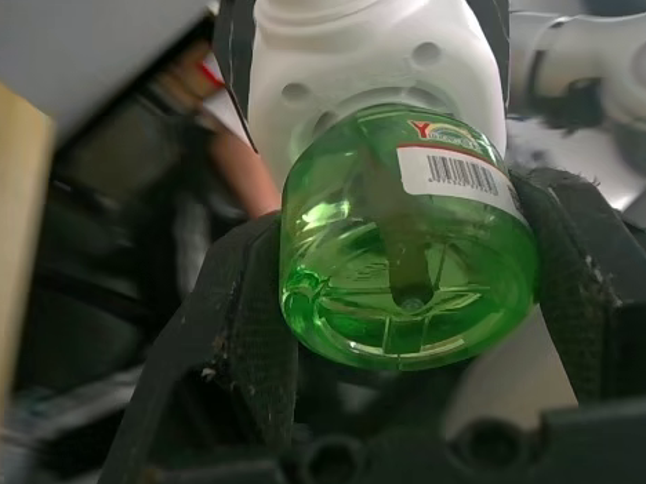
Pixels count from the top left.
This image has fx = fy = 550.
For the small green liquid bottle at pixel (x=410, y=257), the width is 3.9 centimetres.
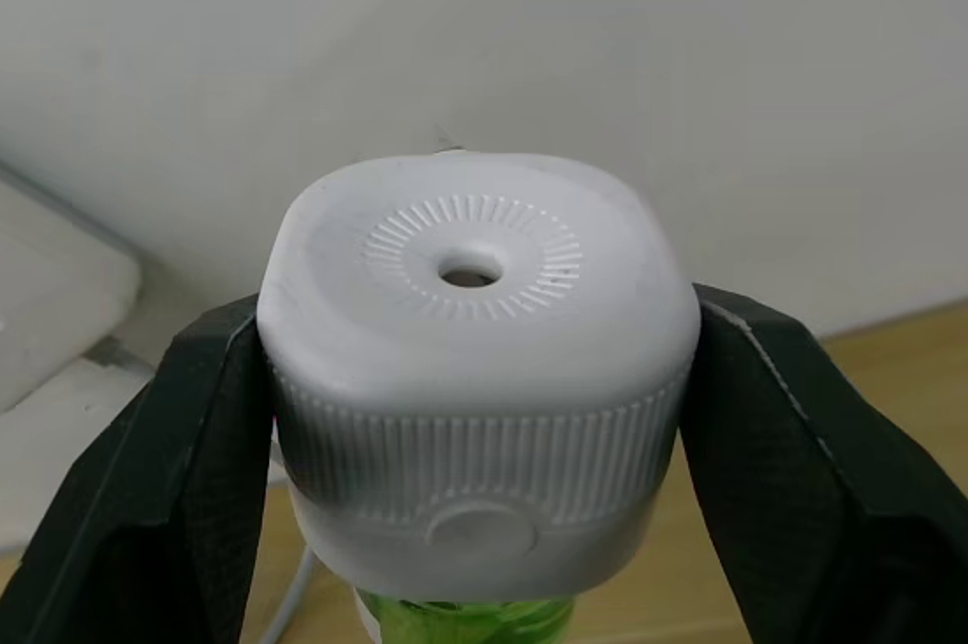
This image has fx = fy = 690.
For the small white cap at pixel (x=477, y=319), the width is 4.7 centimetres.
